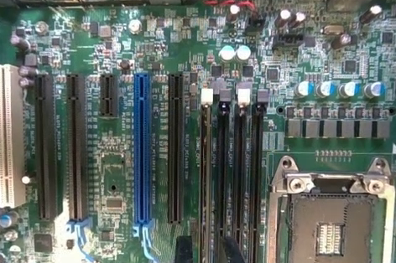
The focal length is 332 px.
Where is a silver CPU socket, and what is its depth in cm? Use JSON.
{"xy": [330, 227], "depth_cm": 20.2}
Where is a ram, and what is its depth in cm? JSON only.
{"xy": [207, 193], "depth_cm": 20.3}
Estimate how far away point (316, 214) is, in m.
0.201
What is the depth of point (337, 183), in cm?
20.0
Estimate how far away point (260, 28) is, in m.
0.187
